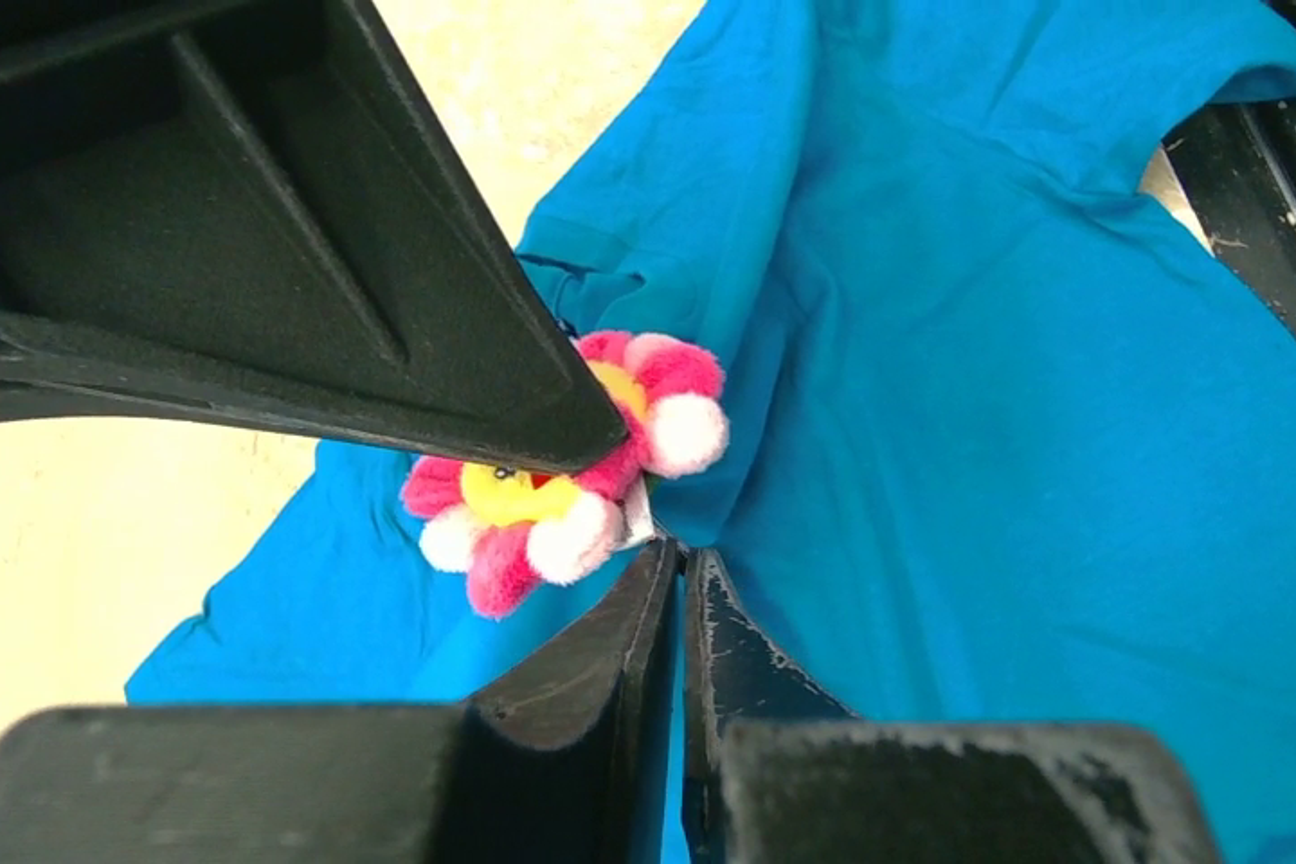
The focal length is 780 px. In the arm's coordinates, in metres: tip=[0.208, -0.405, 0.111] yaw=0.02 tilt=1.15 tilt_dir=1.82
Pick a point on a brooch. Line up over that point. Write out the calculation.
Brooch: pixel (521, 499)
Spot straight below the gripper: (682, 564)
Offset right in the image ≈ -0.017 m
Offset up in the image ≈ 0.009 m
Image right, in the arm's axes = (cos(yaw), sin(yaw)) = (cos(0.02), sin(0.02)) = (1.000, 0.020)
Image up, in the arm's axes = (-sin(yaw), cos(yaw)) = (-0.020, 1.000)
Move = offset right × image right + offset up × image up = -0.017 × (1.000, 0.020) + 0.009 × (-0.020, 1.000) = (-0.017, 0.009) m
Target = tip + move = (0.208, -0.405) + (-0.017, 0.009) = (0.191, -0.396) m
Distance to move = √((-0.017)² + 0.009²) = 0.019 m
Lined up already (within 0.02 m)? 0.019 < 0.02, so yes
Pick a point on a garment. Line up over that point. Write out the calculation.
Garment: pixel (1028, 450)
Spot straight below the gripper: (682, 564)
Offset right in the image ≈ 0.057 m
Offset up in the image ≈ 0.039 m
Image right, in the arm's axes = (cos(yaw), sin(yaw)) = (cos(0.02), sin(0.02)) = (1.000, 0.020)
Image up, in the arm's axes = (-sin(yaw), cos(yaw)) = (-0.020, 1.000)
Move = offset right × image right + offset up × image up = 0.057 × (1.000, 0.020) + 0.039 × (-0.020, 1.000) = (0.056, 0.040) m
Target = tip + move = (0.208, -0.405) + (0.056, 0.040) = (0.264, -0.365) m
Distance to move = √(0.056² + 0.040²) = 0.069 m
Lined up already (within 0.02 m)? 0.069 ≥ 0.02, so no
